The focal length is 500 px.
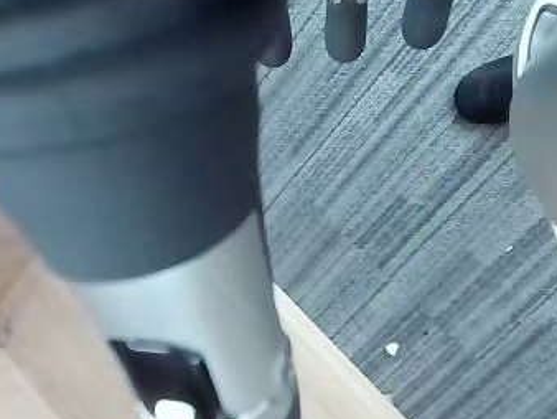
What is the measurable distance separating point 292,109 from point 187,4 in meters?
0.597

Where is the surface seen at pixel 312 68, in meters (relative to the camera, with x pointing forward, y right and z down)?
(0.608, 0.041, -0.176)

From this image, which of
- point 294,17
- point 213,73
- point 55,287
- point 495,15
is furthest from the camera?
point 55,287

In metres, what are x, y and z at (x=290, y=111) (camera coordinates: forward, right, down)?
(0.627, 0.014, -0.126)

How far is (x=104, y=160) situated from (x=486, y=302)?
0.611 m

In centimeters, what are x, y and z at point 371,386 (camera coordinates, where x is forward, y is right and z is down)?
(64.7, 11.6, 22.1)

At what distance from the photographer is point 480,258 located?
0.580 meters

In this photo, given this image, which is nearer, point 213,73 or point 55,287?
point 213,73

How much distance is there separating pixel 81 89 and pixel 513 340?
63.4 cm

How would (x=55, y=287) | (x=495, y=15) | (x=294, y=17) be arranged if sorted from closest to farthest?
(x=495, y=15)
(x=294, y=17)
(x=55, y=287)

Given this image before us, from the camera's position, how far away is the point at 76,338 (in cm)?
69.8

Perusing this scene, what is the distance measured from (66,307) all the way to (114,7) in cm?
72.8

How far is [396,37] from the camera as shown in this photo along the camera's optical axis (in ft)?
1.858

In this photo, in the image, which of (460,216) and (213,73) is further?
(460,216)

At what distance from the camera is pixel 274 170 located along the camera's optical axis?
0.650m

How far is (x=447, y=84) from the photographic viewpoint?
0.557 m

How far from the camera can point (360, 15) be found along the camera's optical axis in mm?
172

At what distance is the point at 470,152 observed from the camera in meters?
0.562

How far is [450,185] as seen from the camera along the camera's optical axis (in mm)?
576

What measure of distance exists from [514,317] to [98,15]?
2.051ft

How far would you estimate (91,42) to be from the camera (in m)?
0.037

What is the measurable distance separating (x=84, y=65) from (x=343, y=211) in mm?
597

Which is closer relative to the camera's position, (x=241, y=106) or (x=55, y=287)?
(x=241, y=106)
